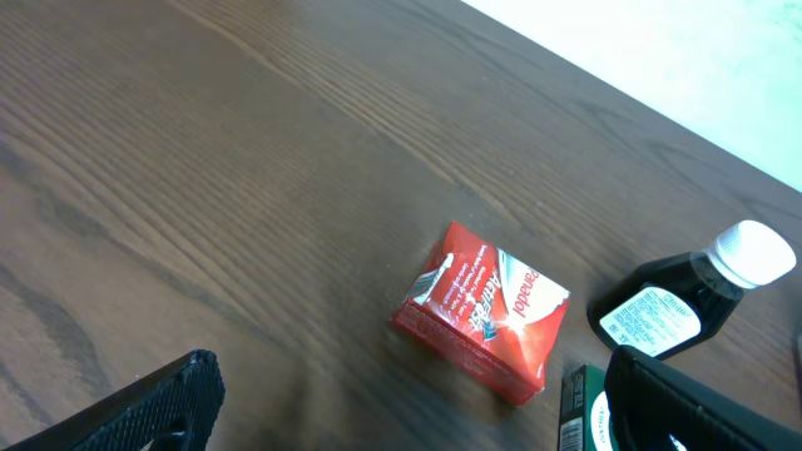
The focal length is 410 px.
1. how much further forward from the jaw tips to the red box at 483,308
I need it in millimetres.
About 107 mm along the axis.
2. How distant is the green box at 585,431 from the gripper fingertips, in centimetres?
The green box at 585,431 is 15.8 cm away.
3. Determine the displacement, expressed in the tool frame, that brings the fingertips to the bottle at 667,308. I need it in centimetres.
The TCP reaches the bottle at 667,308 after a tool-frame translation of 15.1 cm right, 7.1 cm down and 11.5 cm forward.
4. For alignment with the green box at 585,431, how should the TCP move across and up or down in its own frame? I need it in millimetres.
The gripper should go 93 mm right and 110 mm down.
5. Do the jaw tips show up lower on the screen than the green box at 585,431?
No.
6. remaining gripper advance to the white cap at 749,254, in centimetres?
It's 9.9 cm.
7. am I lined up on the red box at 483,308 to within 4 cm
No
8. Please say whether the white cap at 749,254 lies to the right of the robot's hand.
Yes
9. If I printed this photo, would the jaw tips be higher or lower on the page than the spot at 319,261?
The jaw tips are lower in the photo.
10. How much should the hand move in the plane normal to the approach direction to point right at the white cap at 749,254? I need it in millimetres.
Shift 169 mm right and 26 mm down.
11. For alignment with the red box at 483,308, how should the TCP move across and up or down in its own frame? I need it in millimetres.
Aligning the claw with the red box at 483,308 in the gripper's own frame takes 44 mm right and 64 mm down.
